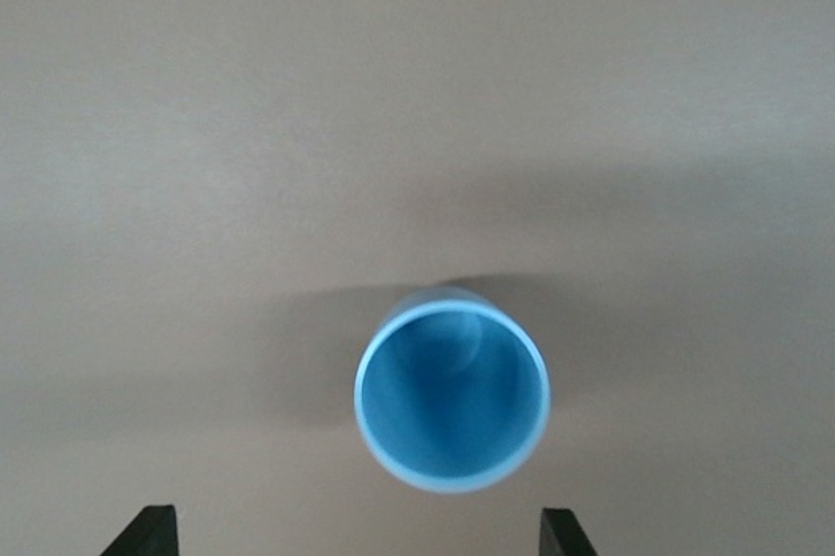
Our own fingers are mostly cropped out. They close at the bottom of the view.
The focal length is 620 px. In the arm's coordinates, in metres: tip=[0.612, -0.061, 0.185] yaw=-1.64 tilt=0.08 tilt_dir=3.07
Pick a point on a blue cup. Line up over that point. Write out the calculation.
Blue cup: at (453, 388)
Where the gripper would land: (370, 441)
Offset right in the image ~ 0.041 m
Offset up in the image ~ -0.010 m (measured in the arm's xy plane; from this camera angle, the point appears above the landing spot)
Image right, in the arm's axes = (cos(yaw), sin(yaw)) = (cos(-1.64), sin(-1.64)) = (-0.069, -0.998)
Image up, in the arm's axes = (-sin(yaw), cos(yaw)) = (0.998, -0.069)
Move = offset right * image right + offset up * image up = 0.041 * (-0.069, -0.998) + (-0.010) * (0.998, -0.069) = (-0.013, -0.040) m
Goal = tip + move = (0.612, -0.061) + (-0.013, -0.040) = (0.599, -0.101) m
Distance to move = sqrt((-0.013)**2 + (-0.040)**2) = 0.042 m
Lined up before moving (within 0.02 m)? 0.042 >= 0.02, so no
